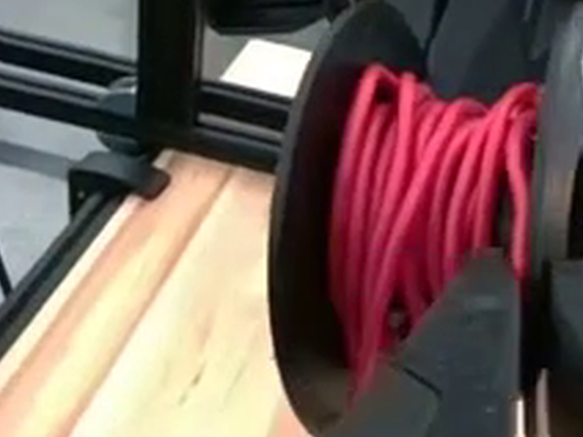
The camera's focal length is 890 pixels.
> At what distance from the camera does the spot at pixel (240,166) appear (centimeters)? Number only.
63.7
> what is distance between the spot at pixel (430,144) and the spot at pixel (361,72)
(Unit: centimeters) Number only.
1.8
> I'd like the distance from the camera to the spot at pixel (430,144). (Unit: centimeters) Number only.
12.1
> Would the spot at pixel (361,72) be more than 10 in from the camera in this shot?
no
